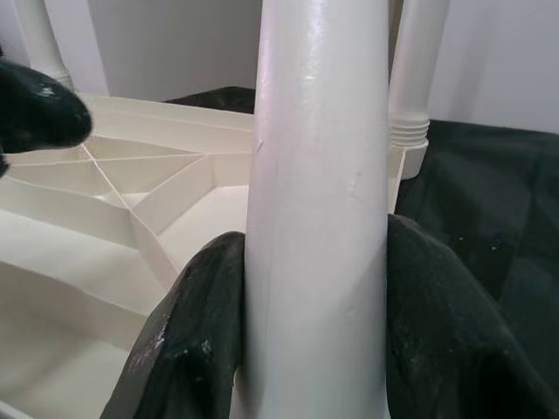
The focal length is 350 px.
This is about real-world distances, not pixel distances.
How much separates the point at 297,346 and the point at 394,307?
0.070ft

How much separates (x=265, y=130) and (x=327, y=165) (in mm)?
18

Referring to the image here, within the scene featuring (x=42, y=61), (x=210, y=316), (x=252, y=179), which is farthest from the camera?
(x=42, y=61)

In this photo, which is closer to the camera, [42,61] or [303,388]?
[303,388]

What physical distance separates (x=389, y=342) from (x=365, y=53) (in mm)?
65

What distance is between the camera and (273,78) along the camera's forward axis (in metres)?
0.083

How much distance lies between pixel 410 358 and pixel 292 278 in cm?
2.7

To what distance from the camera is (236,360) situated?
7.2cm

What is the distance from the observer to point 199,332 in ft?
0.198

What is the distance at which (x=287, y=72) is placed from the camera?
0.081m

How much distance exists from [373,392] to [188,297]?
0.143 ft

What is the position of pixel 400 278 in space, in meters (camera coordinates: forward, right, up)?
(0.071, 0.024, -0.015)

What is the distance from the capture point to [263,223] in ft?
0.259

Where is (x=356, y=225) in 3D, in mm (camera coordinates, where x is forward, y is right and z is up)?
(75, 16, -4)

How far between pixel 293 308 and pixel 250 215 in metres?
0.025

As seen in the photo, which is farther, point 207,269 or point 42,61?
point 42,61

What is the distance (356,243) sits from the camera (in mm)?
74

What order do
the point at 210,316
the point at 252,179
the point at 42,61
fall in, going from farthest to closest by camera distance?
the point at 42,61
the point at 252,179
the point at 210,316

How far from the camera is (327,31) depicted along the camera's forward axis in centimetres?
8.0

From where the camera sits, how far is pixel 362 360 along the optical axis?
0.238 feet

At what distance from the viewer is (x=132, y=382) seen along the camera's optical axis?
0.188ft

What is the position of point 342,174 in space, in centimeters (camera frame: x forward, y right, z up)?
(7.5, 1.3, 0.7)
